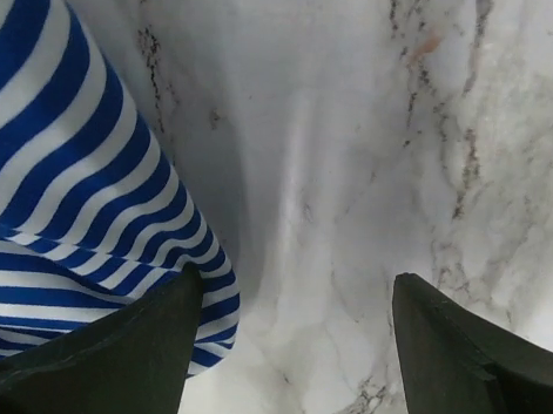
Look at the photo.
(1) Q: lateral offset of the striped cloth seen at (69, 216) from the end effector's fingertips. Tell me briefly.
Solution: Approximately 58 millimeters left.
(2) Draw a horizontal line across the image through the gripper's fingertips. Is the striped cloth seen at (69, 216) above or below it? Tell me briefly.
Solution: The striped cloth seen at (69, 216) appears above the gripper's fingertips in the image.
